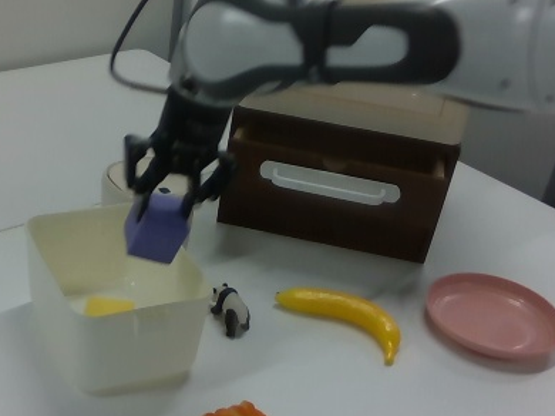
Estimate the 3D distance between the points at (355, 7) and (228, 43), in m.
0.113
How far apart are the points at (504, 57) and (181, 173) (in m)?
0.430
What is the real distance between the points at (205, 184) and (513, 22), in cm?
46.2
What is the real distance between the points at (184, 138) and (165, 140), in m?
0.031
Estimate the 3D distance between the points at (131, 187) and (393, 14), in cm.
40.9
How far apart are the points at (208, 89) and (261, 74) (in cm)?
6.2
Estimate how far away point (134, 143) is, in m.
0.977
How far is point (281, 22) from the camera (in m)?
0.728
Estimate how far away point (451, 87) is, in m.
0.681
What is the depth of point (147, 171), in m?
1.020
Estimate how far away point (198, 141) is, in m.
0.955
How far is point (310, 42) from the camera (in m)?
0.714
